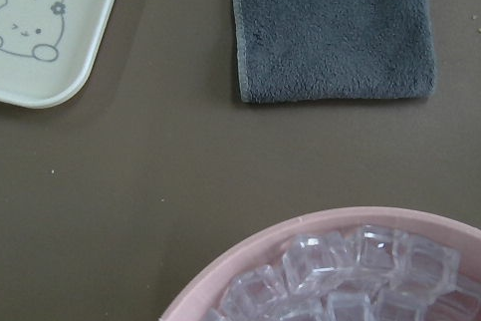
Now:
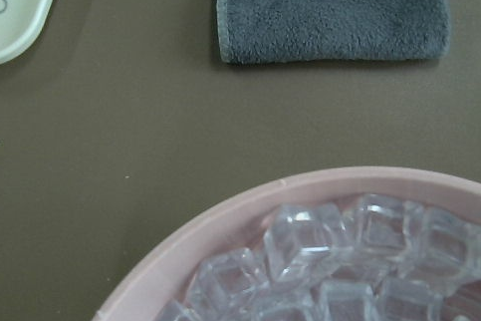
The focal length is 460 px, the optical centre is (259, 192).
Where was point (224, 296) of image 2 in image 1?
[252, 306]
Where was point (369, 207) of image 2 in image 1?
[366, 234]
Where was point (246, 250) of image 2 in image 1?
[268, 267]
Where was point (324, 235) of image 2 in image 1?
[330, 258]
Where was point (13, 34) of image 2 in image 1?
[63, 80]
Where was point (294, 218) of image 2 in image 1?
[306, 243]
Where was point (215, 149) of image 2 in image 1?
[237, 177]
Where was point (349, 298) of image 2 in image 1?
[351, 305]
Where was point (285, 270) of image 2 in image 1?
[300, 285]
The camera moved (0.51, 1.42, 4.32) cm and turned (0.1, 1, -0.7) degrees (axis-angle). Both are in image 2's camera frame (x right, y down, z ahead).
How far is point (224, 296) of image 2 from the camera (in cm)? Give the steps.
Same point in image 1: (252, 306)
Lens distortion: small
With the camera's turn undone = (252, 306) rotated by (-0.1, -1, 0.7) degrees = (243, 307)
Disparity in x = 243 - 224 = 19 px
Pixels from centre = 243 - 259 = -16 px
Depth = (focal length * move right - pixels from centre * move ahead) / disparity = (460 * 0.51 - (-16) * 4.32) / 19 = (234.6 - (-69.12)) / 19 = 303.72 / 19 = 16.0 cm
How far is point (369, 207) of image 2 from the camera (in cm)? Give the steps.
Same point in image 1: (366, 234)
Lens distortion: small
With the camera's turn undone = (366, 234) rotated by (-0.1, -1, 0.7) degrees = (357, 236)
Disparity in y = 236 - 207 = 29 px
Pixels from centre = 236 - 192 = 44 px
Depth = (focal length * move down - pixels from centre * move ahead) / disparity = (460 * 1.42 - 44 * 4.32) / 29 = (653.2 - 190.08) / 29 = 463.12 / 29 = 16.0 cm
